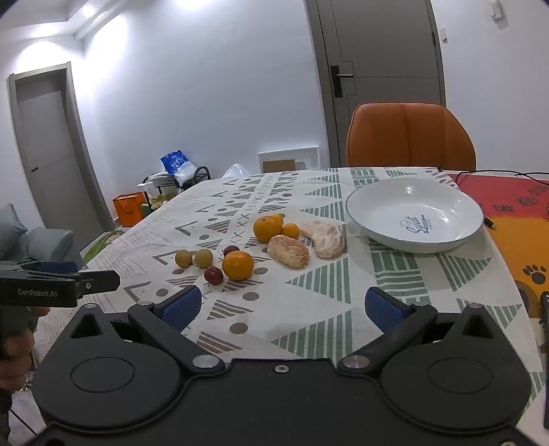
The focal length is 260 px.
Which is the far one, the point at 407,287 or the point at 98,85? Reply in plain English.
For the point at 407,287 versus the point at 98,85, the deeper object is the point at 98,85.
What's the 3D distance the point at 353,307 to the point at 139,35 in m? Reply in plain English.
The segment joining the point at 353,307 and the point at 139,35 has a length of 2.62 m.
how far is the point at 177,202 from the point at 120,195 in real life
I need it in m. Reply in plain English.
The distance separating the point at 120,195 and the point at 177,202 is roughly 2.41 m.
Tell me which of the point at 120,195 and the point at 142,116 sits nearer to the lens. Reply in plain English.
Of the point at 120,195 and the point at 142,116, the shallower in depth is the point at 142,116.
